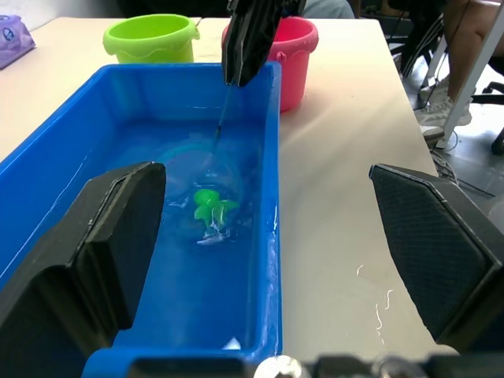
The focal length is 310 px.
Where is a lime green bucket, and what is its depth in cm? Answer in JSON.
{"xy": [156, 41], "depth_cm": 34.0}
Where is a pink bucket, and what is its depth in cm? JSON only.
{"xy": [293, 49], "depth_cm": 28.9}
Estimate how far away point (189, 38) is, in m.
0.36
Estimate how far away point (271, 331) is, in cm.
12.1
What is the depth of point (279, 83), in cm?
23.6
